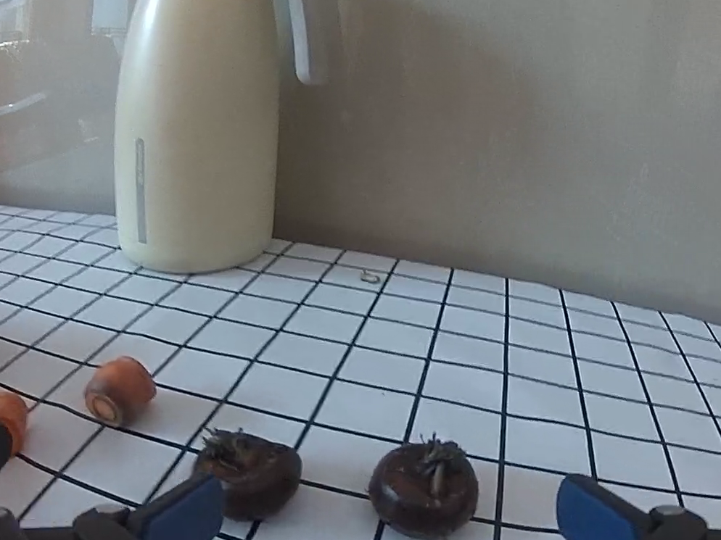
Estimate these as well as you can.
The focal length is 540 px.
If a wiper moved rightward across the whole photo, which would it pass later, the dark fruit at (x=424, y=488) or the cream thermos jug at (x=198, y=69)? the dark fruit
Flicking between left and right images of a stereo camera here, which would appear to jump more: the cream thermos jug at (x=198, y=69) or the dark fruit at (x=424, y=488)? the dark fruit
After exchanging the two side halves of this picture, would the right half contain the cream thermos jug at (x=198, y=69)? yes
